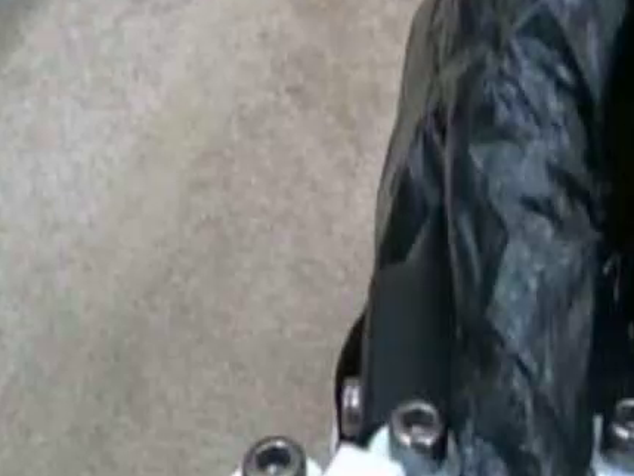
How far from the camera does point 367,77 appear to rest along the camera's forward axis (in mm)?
534

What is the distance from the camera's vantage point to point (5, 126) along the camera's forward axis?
51.0 centimetres

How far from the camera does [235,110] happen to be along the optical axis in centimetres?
51.9

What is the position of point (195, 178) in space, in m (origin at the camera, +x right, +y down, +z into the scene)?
(-0.078, -0.029, 0.495)

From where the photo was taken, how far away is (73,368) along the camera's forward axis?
0.439 meters

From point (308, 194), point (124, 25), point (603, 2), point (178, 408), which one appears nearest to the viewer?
point (603, 2)

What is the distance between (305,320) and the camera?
453 mm

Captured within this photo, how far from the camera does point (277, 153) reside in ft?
1.654

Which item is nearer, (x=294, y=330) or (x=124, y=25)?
(x=294, y=330)

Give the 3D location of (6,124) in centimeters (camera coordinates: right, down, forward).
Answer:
(-20.3, -5.6, 51.0)

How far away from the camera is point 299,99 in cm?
52.4

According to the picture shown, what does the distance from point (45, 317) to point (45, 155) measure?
9.1cm

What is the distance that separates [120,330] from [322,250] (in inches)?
5.05

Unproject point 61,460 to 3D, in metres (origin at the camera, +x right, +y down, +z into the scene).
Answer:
(-0.139, 0.092, 0.417)

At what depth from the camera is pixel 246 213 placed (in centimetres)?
48.4

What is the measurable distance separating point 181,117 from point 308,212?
10.5 centimetres

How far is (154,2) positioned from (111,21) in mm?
33

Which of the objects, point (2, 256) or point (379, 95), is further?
point (379, 95)

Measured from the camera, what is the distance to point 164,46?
54.3 cm

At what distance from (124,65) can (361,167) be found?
17.7cm

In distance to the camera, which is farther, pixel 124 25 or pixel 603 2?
pixel 124 25

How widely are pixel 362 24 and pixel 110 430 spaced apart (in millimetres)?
286

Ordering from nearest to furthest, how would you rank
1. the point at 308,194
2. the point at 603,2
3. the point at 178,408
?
1. the point at 603,2
2. the point at 178,408
3. the point at 308,194
